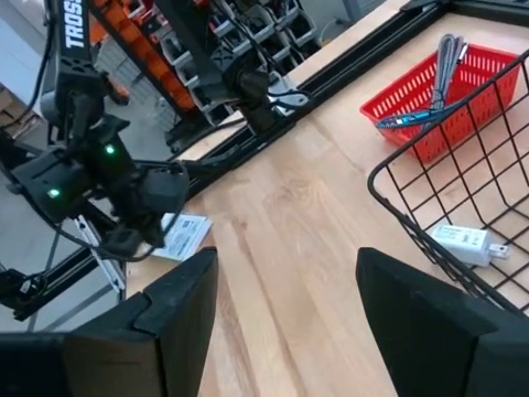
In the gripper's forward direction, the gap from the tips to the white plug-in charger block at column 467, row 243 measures 19.3 cm.
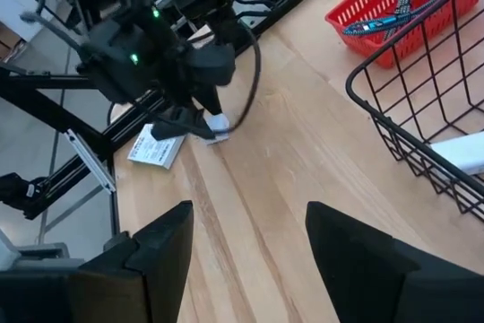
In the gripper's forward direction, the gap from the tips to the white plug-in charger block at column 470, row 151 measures 15.3 cm.
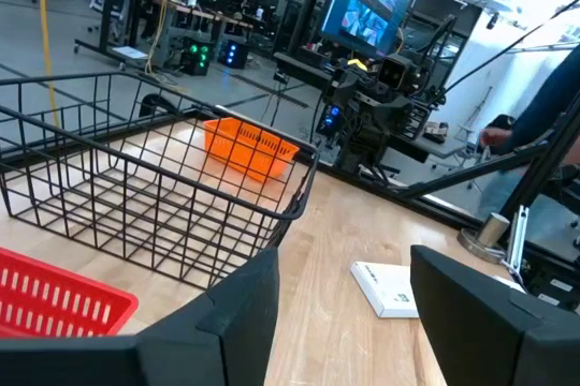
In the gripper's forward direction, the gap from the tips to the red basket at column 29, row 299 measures 9.7 cm.
